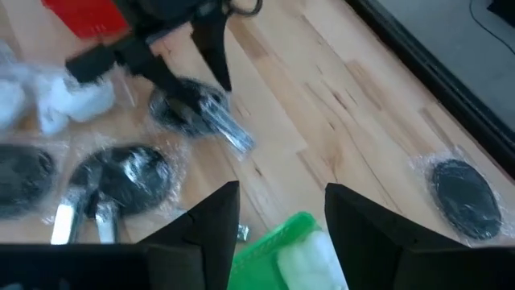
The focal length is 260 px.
To protect a centred gripper from the plastic-wrapped black disc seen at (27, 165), on which side should a bumper pad go, right or left?
left
Of right or left, which half of the picture lacks the plastic-wrapped black disc?
right
